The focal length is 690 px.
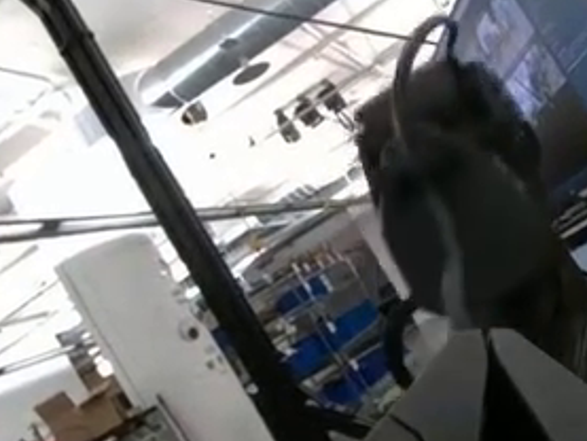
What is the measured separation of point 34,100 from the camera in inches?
172.79

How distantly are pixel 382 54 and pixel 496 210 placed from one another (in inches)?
204.97

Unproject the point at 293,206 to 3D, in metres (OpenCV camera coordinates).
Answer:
(0.025, -0.103, 5.374)

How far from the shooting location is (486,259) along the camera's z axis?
263 millimetres

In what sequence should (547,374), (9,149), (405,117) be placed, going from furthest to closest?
(9,149) → (405,117) → (547,374)

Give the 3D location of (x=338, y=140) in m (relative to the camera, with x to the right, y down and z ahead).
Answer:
(0.365, -0.613, 5.376)

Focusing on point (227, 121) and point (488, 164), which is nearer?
point (488, 164)

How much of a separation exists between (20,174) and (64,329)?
131.4cm

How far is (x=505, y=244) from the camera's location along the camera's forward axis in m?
0.261

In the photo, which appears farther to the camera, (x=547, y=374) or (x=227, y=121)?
(x=227, y=121)

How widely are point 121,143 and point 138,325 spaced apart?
14.316ft

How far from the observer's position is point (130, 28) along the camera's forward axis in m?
4.157

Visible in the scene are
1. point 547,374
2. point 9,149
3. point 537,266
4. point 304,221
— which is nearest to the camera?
point 547,374

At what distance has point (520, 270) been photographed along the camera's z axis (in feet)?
0.846

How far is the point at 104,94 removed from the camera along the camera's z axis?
35.84 inches

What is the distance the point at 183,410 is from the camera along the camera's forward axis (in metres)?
5.007

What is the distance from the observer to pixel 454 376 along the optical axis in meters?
0.082

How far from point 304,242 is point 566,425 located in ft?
17.453

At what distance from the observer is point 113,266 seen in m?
5.203

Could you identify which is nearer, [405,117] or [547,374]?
[547,374]

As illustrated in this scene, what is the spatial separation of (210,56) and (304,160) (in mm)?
1217

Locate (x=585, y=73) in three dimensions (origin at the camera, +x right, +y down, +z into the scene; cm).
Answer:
(45.2, -23.0, 100.9)

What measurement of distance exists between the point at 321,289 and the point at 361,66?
176.6 centimetres
